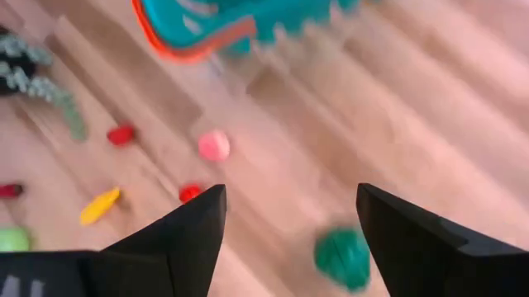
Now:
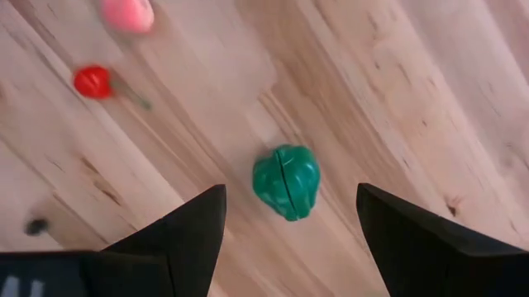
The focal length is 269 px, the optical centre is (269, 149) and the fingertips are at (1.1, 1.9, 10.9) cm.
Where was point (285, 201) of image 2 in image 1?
[343, 274]
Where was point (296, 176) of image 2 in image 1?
[349, 253]
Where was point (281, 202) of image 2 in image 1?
[339, 275]
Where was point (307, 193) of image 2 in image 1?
[361, 266]
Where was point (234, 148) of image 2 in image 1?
[297, 236]
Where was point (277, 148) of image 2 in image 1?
[330, 231]
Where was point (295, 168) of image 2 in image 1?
[347, 246]
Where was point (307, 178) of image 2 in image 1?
[358, 254]
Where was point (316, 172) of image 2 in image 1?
[366, 248]
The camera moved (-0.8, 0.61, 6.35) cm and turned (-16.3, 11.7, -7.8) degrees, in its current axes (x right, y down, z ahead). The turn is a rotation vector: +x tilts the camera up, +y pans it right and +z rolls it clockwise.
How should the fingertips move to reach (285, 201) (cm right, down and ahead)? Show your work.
Match in image 1: (343, 274)
Lens distortion: small
Corrected for the turn = (343, 274) rotated by (16.3, -11.7, 7.8) degrees = (272, 192)
Disparity in x = 272 - 285 = -13 px
Pixels from centre = 272 - 269 = 3 px
Depth = (focal length × move right - pixels from centre × move ahead) / disparity = (269 × (-0.8) - 3 × 6.35) / (-13) = (-215.2 - 19.05) / (-13) = -234.25 / (-13) = 18.0 cm
Right of the camera = (x - centre x) × depth / focal length = (285 - 269) × 18.0 / 269 = 1.1 cm
Down from the camera = (y - centre y) × depth / focal length = (201 - 149) × 18.0 / 269 = 3.5 cm
Offset = (right, down, depth) - fingertips = (1.1, 3.5, 18.0) - (1.1, 1.9, 10.9) = (0.0, 1.6, 7.1) cm
Between the fingers? no
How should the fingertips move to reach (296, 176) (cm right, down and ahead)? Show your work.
Match in image 1: (349, 253)
Lens distortion: small
Corrected for the turn = (349, 253) rotated by (16.3, -11.7, 7.8) degrees = (280, 175)
Disparity in x = 280 - 296 = -16 px
Pixels from centre = 280 - 269 = 11 px
Depth = (focal length × move right - pixels from centre × move ahead) / disparity = (269 × (-0.8) - 11 × 6.35) / (-16) = (-215.2 - 69.85) / (-16) = -285.05 / (-16) = 17.8 cm
Right of the camera = (x - centre x) × depth / focal length = (296 - 269) × 17.8 / 269 = 1.8 cm
Down from the camera = (y - centre y) × depth / focal length = (176 - 149) × 17.8 / 269 = 1.8 cm
Offset = (right, down, depth) - fingertips = (1.8, 1.8, 17.8) - (1.1, 1.9, 10.9) = (0.7, -0.1, 6.9) cm
Between the fingers? no
